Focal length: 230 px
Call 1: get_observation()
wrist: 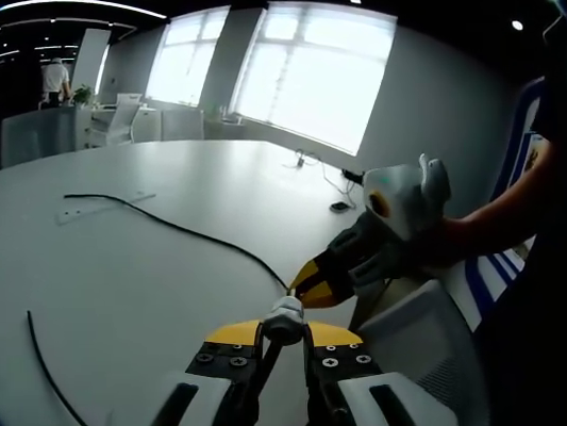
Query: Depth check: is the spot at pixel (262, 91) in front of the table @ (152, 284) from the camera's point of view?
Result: No
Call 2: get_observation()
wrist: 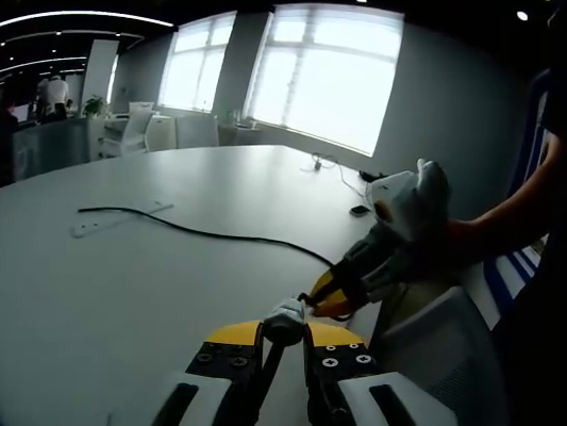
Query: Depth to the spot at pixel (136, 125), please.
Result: 2.15m
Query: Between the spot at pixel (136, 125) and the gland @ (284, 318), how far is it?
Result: 2.93m
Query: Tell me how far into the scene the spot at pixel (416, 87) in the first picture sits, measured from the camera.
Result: 1.75m
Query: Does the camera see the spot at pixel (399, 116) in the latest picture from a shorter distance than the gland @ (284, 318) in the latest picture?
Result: No
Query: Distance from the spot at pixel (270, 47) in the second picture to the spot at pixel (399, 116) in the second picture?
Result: 2.05m
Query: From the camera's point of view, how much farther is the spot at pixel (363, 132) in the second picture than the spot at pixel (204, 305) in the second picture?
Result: 2.00m
